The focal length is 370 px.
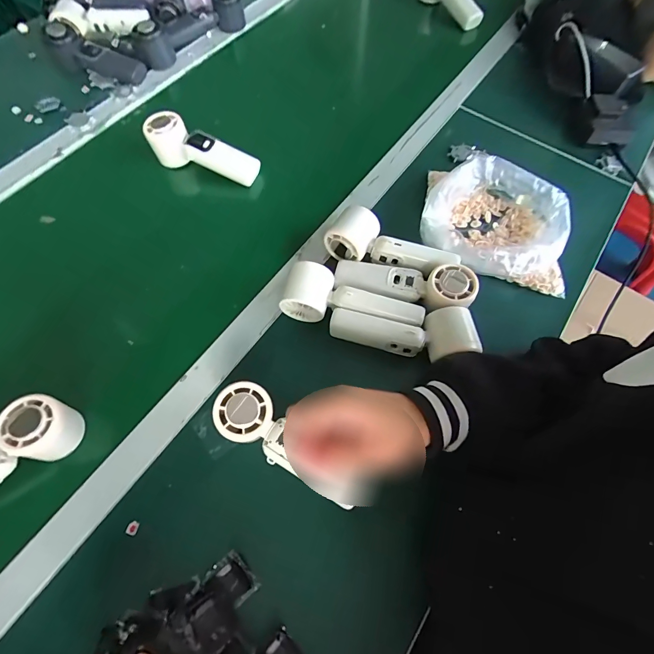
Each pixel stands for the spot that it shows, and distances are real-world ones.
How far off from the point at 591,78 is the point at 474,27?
0.876 feet

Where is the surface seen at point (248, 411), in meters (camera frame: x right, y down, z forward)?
(-0.076, 0.082, 0.354)

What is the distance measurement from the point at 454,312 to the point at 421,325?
0.126 ft

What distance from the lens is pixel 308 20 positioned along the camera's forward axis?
0.960 meters

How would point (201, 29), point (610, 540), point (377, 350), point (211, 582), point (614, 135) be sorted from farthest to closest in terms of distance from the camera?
point (201, 29)
point (614, 135)
point (377, 350)
point (211, 582)
point (610, 540)

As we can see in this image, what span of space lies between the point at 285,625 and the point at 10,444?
300 mm

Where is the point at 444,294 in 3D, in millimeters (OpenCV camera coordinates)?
(134, -37, 416)

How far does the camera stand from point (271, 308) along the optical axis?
17.82 inches

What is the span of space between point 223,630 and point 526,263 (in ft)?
1.647

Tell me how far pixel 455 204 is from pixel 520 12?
21.46 inches

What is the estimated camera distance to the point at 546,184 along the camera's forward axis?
490mm

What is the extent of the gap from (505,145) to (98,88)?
68.3 cm

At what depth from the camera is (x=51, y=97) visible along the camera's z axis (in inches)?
23.67

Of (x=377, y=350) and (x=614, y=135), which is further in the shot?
(x=614, y=135)

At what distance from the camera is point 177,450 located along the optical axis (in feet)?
1.268

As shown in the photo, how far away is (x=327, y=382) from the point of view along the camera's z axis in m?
0.428

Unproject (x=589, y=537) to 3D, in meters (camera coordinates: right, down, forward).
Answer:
(0.219, 0.175, 0.305)

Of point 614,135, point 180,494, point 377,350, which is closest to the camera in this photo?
point 180,494

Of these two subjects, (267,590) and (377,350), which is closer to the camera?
(267,590)

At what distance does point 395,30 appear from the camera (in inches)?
33.20

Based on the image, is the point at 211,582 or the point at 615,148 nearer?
the point at 211,582

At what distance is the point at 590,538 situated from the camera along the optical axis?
30.5cm

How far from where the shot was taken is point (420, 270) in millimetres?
459
